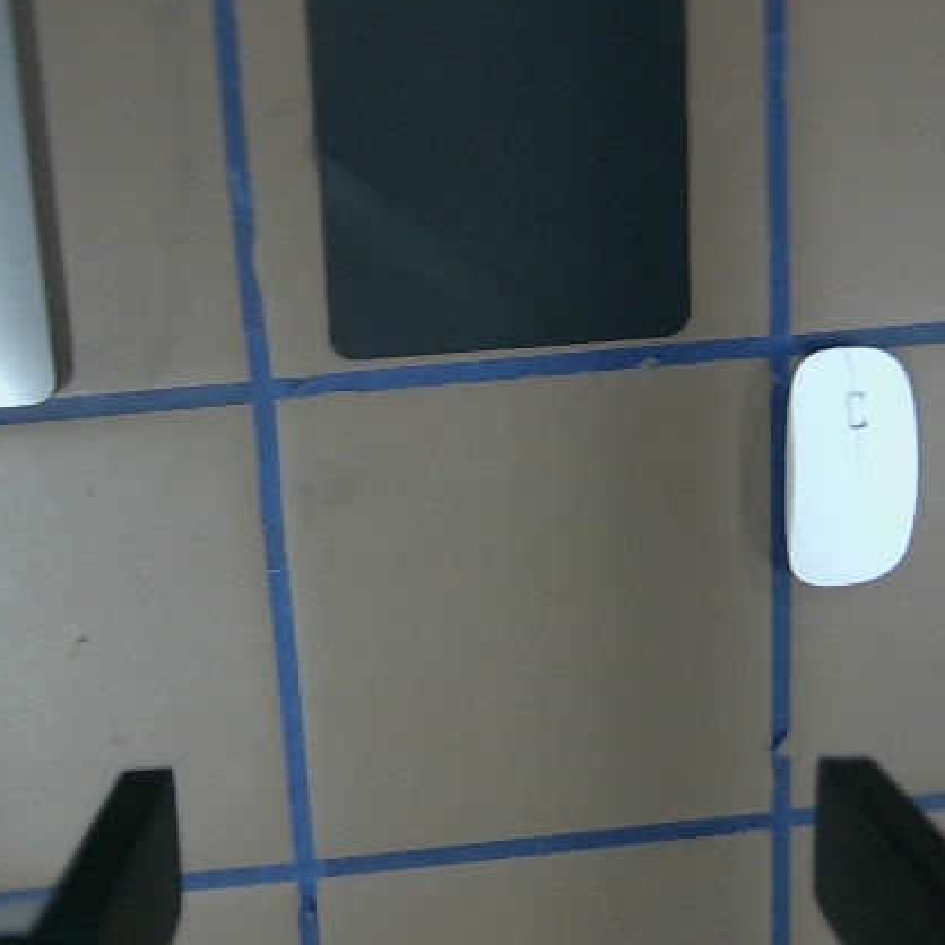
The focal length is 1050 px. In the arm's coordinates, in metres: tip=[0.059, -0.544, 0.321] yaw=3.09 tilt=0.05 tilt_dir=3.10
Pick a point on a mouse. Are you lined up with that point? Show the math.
Mouse: at (848, 464)
Where the gripper would land: (401, 455)
Gap right in the picture ≈ 0.208 m
Gap up in the picture ≈ -0.010 m
Picture right, in the arm's axes = (cos(yaw), sin(yaw)) = (cos(3.09), sin(3.09)) = (-0.999, 0.052)
Picture up, in the arm's axes = (-sin(yaw), cos(yaw)) = (-0.052, -0.999)
Move = gap right × picture right + gap up × picture up = 0.208 × (-0.999, 0.052) + (-0.010) × (-0.052, -0.999) = (-0.207, 0.021) m
New position = tip + move = (0.059, -0.544) + (-0.207, 0.021) = (-0.148, -0.523) m
Distance to move = √((-0.207)² + 0.021²) = 0.208 m
Lined up (within 0.02 m)? 0.208 ≥ 0.02, so no
